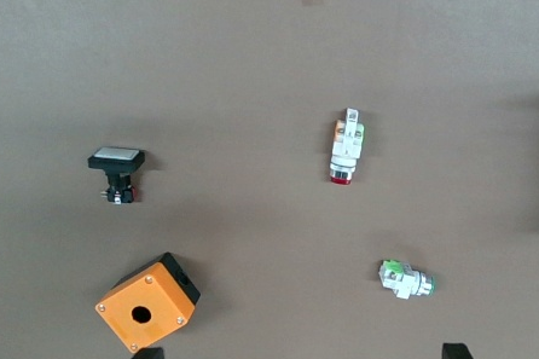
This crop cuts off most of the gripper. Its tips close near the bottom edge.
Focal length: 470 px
<question>Does the TCP fall short of the orange box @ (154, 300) after 30 in along its heading?</question>
<answer>No.</answer>
<question>L/R offset to the orange box from the tips?</question>
<answer>Left: 7.4 in.</answer>
